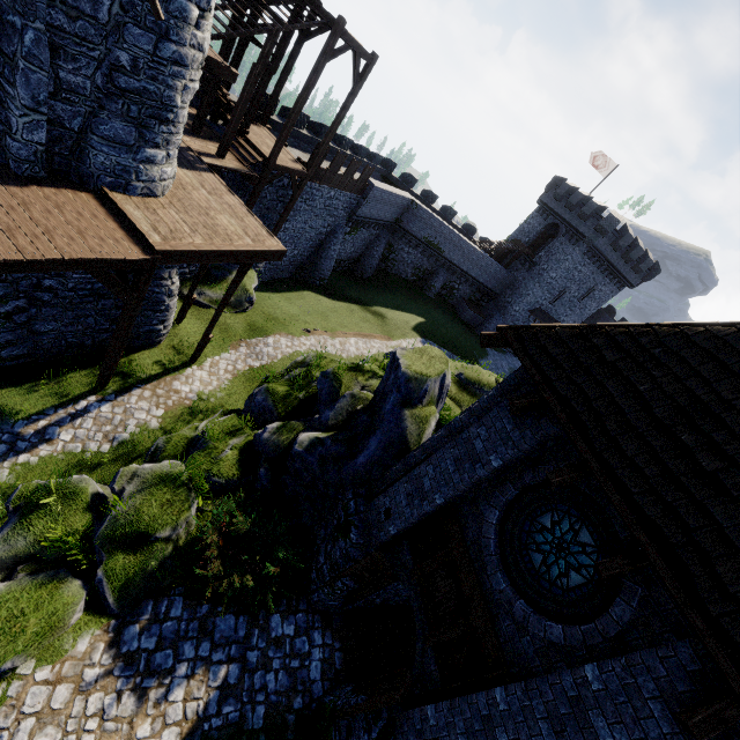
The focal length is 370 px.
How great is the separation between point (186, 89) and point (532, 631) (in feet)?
45.3

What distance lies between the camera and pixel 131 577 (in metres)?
7.54

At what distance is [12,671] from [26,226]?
803cm

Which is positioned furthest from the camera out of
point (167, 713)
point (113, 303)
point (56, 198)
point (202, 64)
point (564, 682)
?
point (113, 303)

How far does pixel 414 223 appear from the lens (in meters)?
35.9

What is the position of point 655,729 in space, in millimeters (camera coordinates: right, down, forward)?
(3102, 3908, 4027)

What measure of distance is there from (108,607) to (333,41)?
1932 cm

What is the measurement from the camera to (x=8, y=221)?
7.30 metres

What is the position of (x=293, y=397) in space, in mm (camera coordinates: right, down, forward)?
(-2528, 893, 12164)

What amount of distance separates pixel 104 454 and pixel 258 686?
7637 millimetres

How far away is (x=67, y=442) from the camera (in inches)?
420

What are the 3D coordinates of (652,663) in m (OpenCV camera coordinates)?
(3.22, 3.34, 4.21)

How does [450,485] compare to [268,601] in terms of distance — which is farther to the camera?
[268,601]

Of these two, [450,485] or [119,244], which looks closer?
[450,485]

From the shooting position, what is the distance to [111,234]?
8.81 m

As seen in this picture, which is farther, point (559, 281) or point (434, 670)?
point (559, 281)

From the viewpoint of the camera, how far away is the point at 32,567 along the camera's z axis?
7301 mm

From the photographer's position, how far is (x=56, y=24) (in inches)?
278

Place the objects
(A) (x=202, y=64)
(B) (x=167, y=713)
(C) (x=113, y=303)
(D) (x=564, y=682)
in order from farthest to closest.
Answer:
1. (C) (x=113, y=303)
2. (A) (x=202, y=64)
3. (B) (x=167, y=713)
4. (D) (x=564, y=682)

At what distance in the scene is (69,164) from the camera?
9.05 meters

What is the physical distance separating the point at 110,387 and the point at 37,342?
230 cm

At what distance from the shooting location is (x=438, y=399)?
11.3m

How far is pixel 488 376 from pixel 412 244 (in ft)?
78.9
